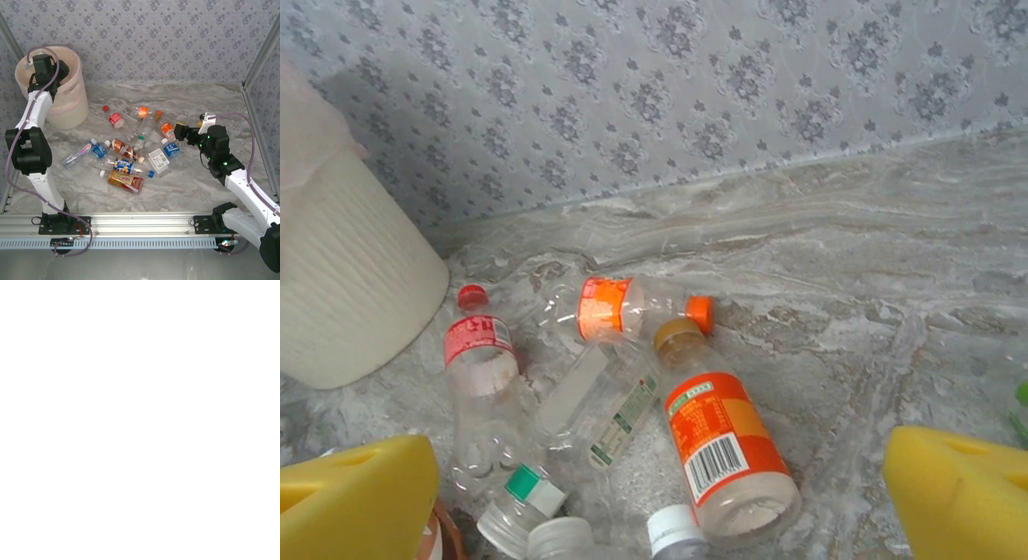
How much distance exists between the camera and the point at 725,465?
0.24 metres

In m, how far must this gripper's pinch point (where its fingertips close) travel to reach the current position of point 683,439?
0.19

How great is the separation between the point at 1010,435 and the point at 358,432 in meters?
0.56

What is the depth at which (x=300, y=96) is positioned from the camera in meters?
0.44

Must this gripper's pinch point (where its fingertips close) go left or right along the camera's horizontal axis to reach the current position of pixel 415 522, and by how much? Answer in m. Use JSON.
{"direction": "left", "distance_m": 0.047}

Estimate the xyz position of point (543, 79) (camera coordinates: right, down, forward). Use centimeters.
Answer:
(-13.3, -23.8, 53.8)

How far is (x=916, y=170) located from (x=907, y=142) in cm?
7.3

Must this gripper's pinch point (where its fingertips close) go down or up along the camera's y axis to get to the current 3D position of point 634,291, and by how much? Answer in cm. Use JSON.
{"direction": "up", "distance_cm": 2.6}

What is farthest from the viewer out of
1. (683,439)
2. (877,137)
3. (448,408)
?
(877,137)

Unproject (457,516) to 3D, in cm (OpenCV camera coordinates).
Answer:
(-15.6, 18.6, 35.6)

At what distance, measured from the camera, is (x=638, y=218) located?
0.55 metres

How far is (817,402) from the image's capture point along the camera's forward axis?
1.034ft

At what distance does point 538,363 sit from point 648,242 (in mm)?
177

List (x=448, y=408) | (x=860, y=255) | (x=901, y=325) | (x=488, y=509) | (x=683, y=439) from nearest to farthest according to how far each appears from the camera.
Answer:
1. (x=683, y=439)
2. (x=488, y=509)
3. (x=901, y=325)
4. (x=860, y=255)
5. (x=448, y=408)

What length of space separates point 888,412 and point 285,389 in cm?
68.3

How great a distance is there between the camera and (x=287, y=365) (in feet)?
1.57

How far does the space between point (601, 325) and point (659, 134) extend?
27.9 cm

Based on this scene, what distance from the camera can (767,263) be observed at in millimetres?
423

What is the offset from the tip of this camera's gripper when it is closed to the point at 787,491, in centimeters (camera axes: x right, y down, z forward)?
(7.0, 7.9, 15.2)

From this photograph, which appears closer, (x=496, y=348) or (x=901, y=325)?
(x=901, y=325)

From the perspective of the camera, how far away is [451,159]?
66.7 cm

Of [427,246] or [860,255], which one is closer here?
[860,255]

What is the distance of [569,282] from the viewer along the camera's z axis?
51.3 centimetres

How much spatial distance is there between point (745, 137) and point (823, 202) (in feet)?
0.44

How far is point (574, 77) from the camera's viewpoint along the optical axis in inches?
20.74

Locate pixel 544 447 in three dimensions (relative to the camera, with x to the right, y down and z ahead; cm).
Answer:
(-7.6, 11.4, 31.0)

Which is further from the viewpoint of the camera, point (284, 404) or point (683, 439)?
point (284, 404)
